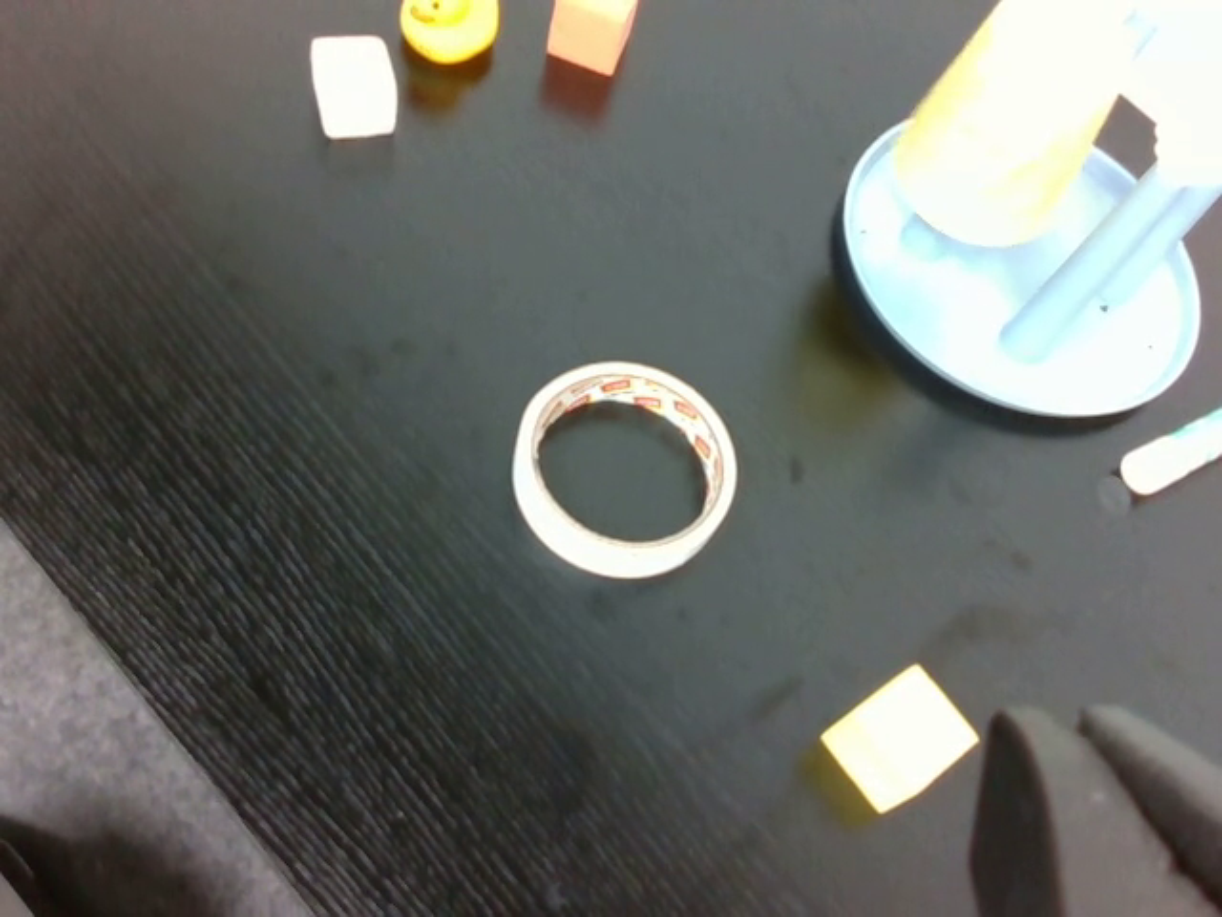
narrower than 7 cm, the yellow cube @ [898, 738]?
[a] No
[b] Yes
Answer: b
At what distance from the camera does the tape roll @ [625, 469] appear?
[a] 76.2 cm
[b] 49.6 cm
[c] 117.2 cm
[d] 180.3 cm
Answer: b
